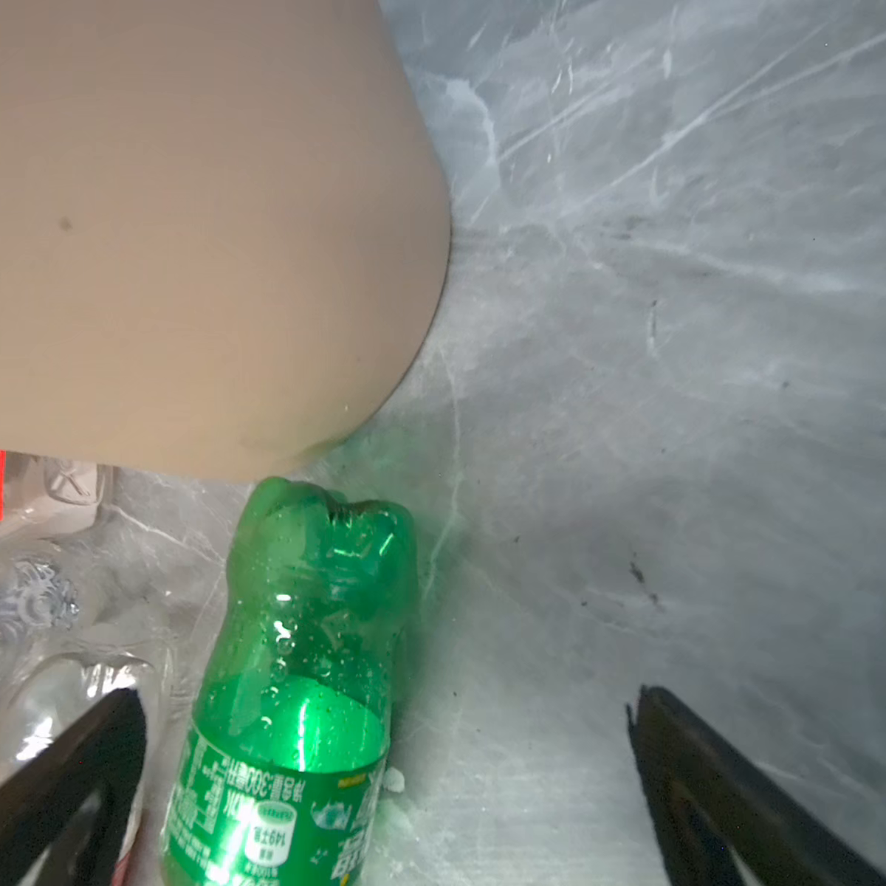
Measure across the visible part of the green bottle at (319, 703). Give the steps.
Real size: about 5.4 cm
Edge pixels: (203, 677), (389, 719)
Size in the image = sqrt((389 - 203)^2 + (719 - 677)^2) = 191 px
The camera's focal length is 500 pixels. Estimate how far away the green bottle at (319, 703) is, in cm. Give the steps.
Distance from the camera = focal length * real size / size in the image = 500 * 5.4 / 191 = 14.1 cm
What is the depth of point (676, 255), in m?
0.168
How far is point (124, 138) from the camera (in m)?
0.085
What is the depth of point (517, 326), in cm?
18.7
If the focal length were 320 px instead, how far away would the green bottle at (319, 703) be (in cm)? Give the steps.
Distance from the camera = focal length * real size / size in the image = 320 * 5.4 / 191 = 9.0 cm
